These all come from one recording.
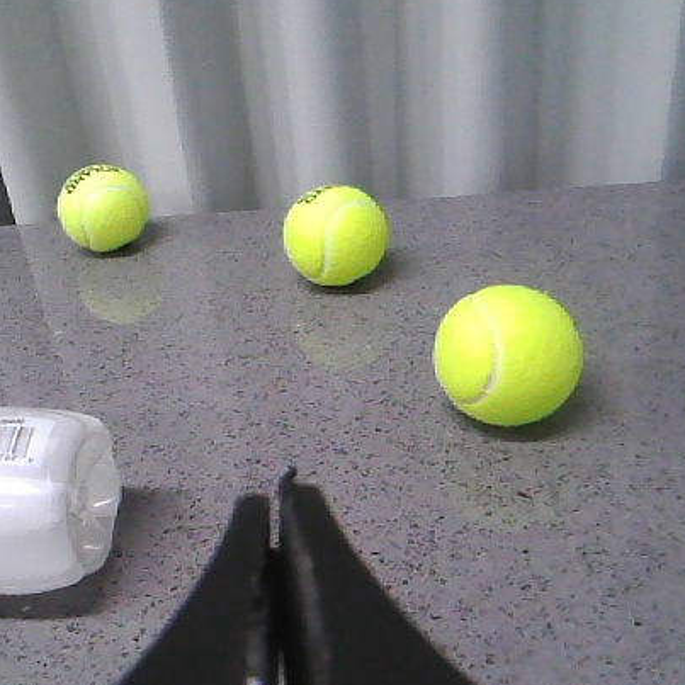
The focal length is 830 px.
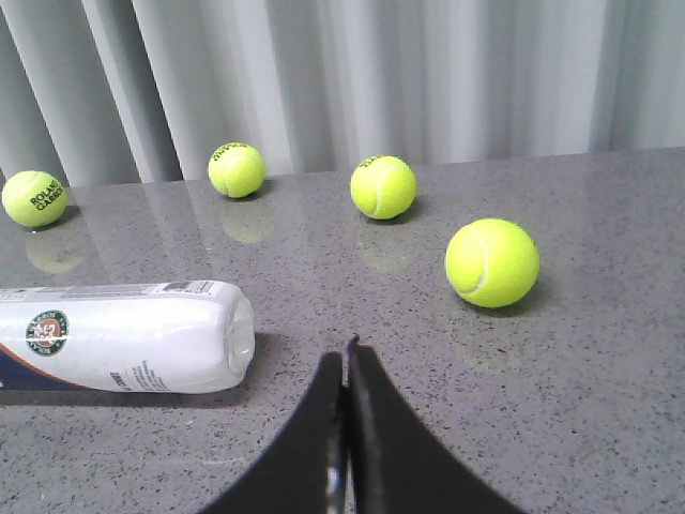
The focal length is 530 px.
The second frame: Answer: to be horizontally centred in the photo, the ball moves left.
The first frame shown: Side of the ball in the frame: right.
